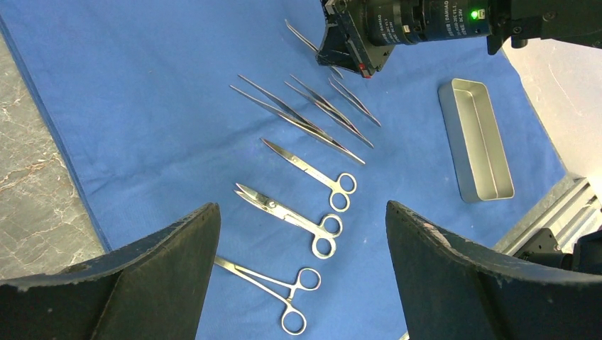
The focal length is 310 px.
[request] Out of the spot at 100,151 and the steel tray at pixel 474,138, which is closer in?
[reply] the spot at 100,151
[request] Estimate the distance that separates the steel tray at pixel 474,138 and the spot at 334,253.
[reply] 331 mm
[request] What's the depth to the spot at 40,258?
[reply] 257 mm
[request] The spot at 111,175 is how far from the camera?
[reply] 287 mm
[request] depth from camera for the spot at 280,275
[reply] 329 mm
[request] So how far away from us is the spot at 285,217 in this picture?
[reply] 346 mm
